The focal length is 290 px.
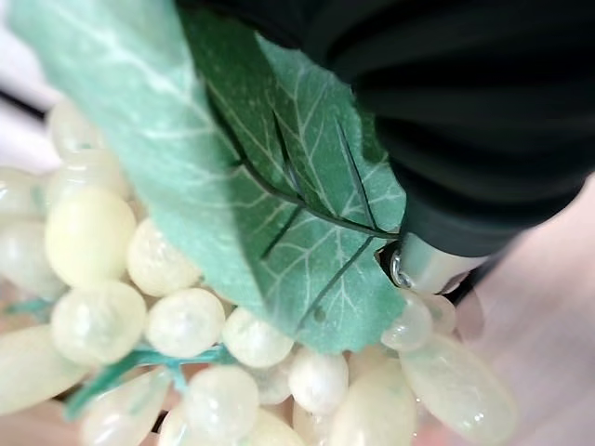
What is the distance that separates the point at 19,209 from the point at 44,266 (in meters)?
0.025

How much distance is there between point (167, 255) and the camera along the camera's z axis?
93 mm

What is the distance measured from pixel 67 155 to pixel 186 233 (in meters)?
0.076

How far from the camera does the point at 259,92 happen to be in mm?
61

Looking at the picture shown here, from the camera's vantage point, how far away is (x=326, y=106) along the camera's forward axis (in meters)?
0.072

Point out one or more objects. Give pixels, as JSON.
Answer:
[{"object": "green leaf", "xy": [243, 186]}, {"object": "green grapes", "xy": [186, 325]}]

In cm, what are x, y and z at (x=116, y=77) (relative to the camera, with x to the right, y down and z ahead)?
(-3.0, -2.6, 4.7)

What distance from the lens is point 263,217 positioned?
6.6 cm

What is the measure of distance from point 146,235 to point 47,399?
0.191ft

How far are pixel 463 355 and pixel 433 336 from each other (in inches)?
0.48

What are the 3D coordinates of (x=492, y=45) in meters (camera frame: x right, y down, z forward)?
(0.024, -0.025, 0.038)

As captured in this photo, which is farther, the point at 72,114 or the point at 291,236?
the point at 72,114

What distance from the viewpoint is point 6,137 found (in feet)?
0.454

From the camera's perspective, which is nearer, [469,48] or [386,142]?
[469,48]

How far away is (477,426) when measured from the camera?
93 mm

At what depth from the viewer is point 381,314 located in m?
0.100

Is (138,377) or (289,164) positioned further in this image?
(138,377)

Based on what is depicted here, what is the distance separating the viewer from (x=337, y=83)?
7.0 cm
